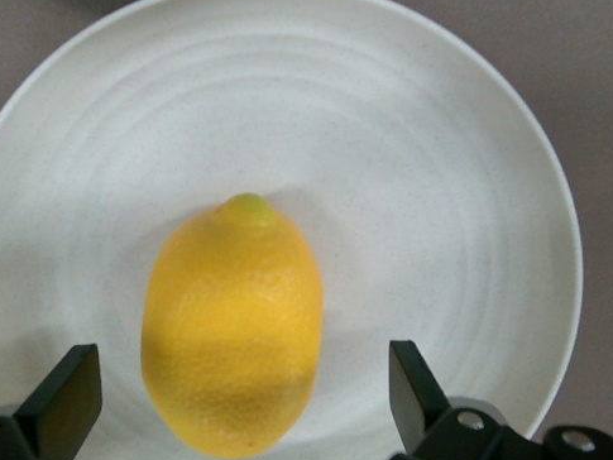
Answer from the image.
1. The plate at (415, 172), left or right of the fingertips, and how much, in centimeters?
Around 6.0 cm right.
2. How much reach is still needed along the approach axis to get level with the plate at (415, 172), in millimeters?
18 mm in the pointing direction.
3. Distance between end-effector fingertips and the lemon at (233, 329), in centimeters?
2.0 cm, roughly.
